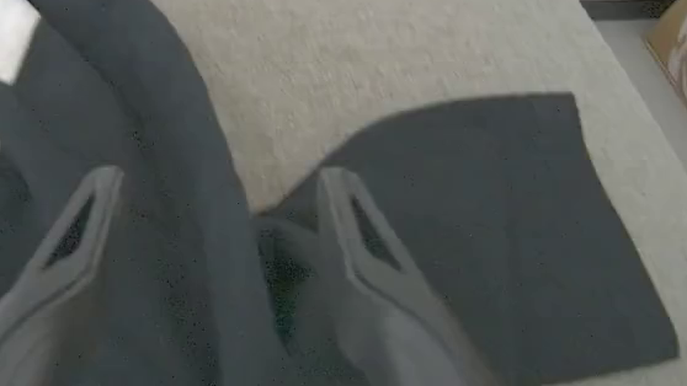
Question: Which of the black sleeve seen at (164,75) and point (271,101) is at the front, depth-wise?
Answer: The black sleeve seen at (164,75)

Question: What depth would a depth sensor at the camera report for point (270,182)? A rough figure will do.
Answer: 202 mm

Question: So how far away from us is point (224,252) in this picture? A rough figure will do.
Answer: 159 mm

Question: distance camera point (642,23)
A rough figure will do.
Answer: 846 mm

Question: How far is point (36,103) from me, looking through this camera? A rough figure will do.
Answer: 164 mm

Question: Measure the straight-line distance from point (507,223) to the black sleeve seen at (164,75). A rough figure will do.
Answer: 128 mm

